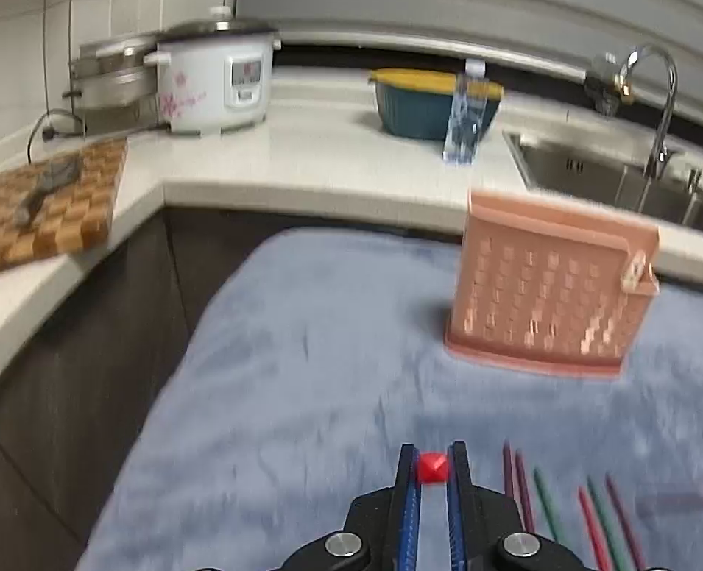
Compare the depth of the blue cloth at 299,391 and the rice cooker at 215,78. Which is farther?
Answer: The rice cooker
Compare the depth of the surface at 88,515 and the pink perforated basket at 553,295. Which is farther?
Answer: The surface at 88,515
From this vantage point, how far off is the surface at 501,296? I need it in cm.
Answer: 37.3 centimetres
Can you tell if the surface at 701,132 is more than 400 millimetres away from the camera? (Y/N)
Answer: Y
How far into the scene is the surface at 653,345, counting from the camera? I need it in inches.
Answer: 16.6 inches
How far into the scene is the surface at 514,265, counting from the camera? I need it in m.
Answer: 0.354 metres
